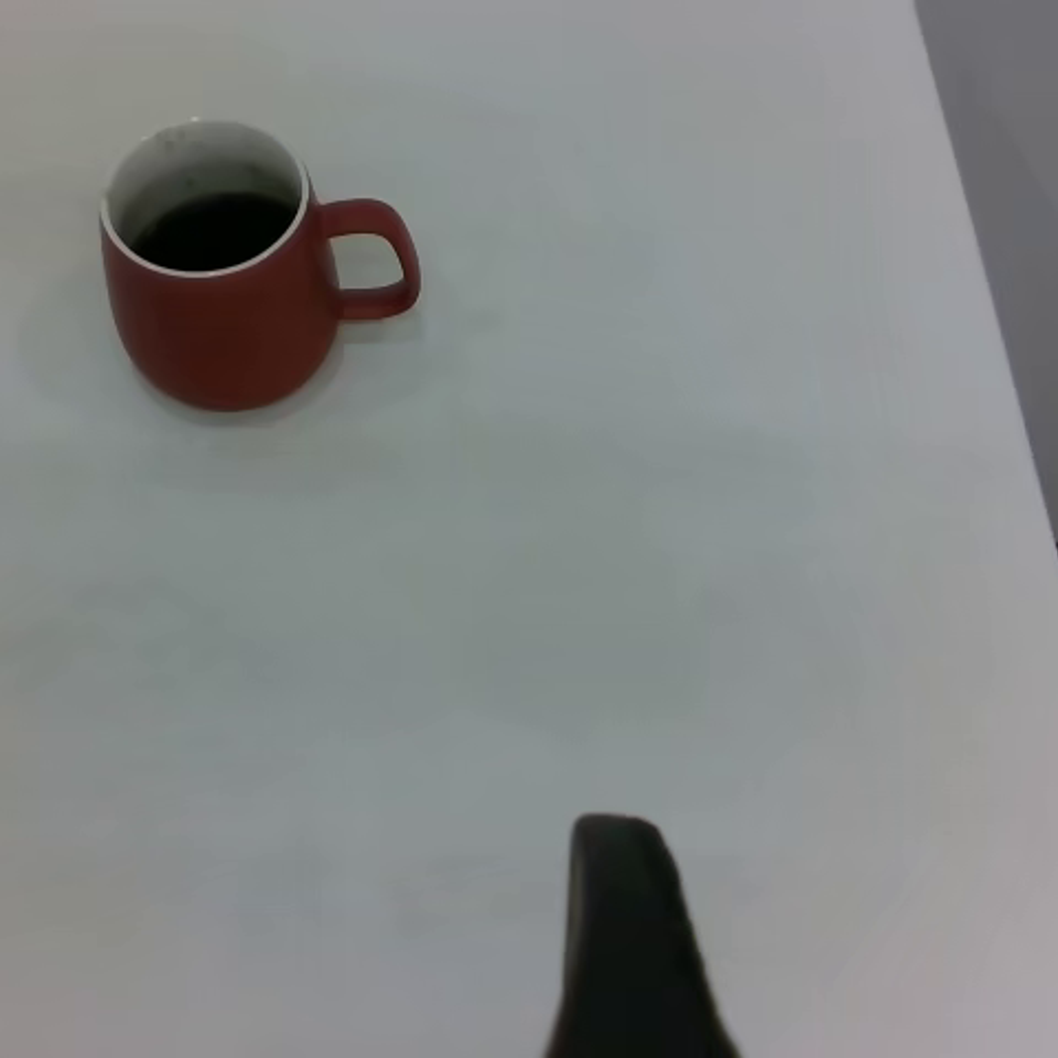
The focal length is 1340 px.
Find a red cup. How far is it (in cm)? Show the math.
Position in the image: (223, 285)
Endpoints: (154, 135), (320, 364)
Size in pixels = sqrt((320 - 154)**2 + (364 - 135)**2) = 283 px
True size ~ 11.3 cm
Depth = focal length * true size / size in pixels = 1340 * 11.3 / 283 = 53.5 cm
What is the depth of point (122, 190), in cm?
53.3
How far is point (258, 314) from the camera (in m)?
0.52
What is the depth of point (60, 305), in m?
0.61
